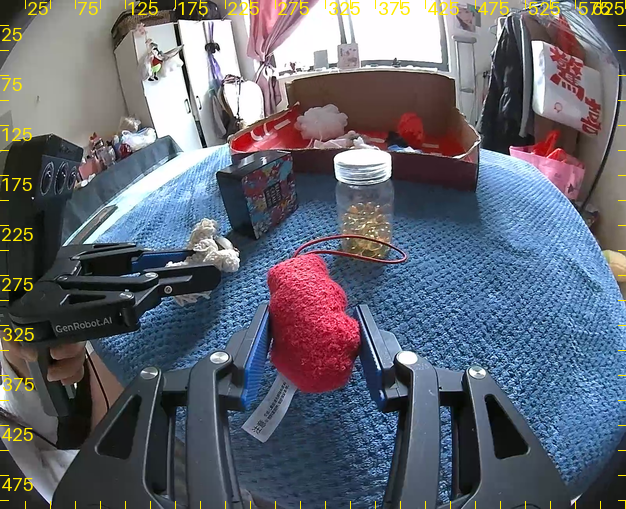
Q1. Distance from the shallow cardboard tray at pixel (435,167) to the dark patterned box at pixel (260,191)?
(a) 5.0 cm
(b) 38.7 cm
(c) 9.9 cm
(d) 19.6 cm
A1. (d) 19.6 cm

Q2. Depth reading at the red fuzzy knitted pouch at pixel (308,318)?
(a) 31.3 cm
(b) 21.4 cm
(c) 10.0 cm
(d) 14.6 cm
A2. (c) 10.0 cm

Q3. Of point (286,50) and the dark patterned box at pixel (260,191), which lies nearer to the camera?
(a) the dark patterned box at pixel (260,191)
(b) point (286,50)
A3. (a) the dark patterned box at pixel (260,191)

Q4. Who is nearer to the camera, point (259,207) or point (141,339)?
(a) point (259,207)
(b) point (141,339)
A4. (b) point (141,339)

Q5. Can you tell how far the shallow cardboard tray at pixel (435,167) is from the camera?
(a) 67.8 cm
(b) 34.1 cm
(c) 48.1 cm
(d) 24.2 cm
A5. (d) 24.2 cm

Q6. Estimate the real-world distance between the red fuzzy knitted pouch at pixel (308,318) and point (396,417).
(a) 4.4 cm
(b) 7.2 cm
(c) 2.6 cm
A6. (b) 7.2 cm

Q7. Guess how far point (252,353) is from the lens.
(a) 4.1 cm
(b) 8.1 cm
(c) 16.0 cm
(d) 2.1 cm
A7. (b) 8.1 cm

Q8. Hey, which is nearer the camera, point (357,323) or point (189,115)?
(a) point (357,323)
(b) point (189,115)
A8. (a) point (357,323)

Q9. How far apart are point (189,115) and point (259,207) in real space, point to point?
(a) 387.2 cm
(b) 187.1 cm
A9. (b) 187.1 cm

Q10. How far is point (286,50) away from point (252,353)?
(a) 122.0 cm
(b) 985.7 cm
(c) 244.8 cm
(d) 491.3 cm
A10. (c) 244.8 cm

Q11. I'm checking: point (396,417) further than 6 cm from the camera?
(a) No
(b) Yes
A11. (b) Yes

